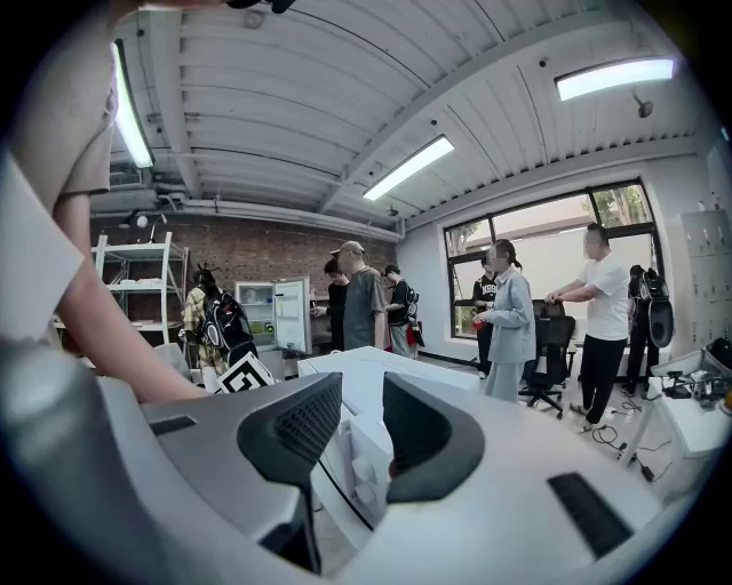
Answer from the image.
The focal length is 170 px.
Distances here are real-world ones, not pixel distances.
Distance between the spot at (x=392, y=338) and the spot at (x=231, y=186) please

3.30m

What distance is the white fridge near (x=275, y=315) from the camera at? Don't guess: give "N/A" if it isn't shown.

2.02m

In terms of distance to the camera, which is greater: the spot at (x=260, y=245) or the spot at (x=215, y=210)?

the spot at (x=260, y=245)

